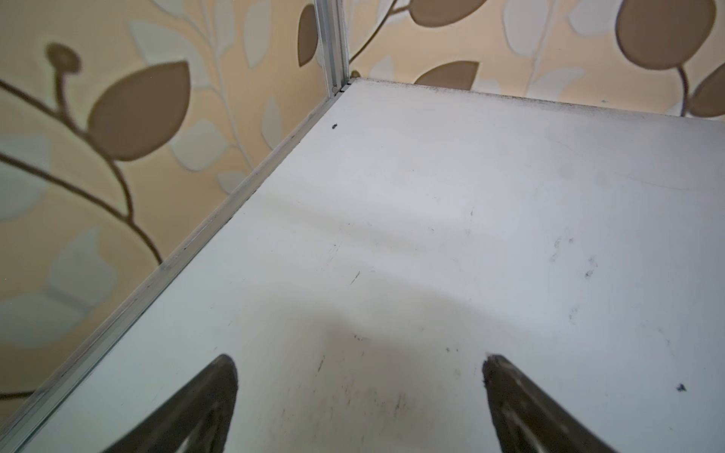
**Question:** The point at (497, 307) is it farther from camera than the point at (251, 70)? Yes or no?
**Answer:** No.

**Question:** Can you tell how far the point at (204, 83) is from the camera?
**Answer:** 27.6 cm.

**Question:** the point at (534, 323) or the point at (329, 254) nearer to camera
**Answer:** The point at (534, 323).

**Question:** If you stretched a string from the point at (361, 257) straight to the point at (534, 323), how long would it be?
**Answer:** 13.5 cm.

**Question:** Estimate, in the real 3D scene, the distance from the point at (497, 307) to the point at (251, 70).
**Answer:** 37.2 cm.

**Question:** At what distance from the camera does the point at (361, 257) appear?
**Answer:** 21.9 cm.

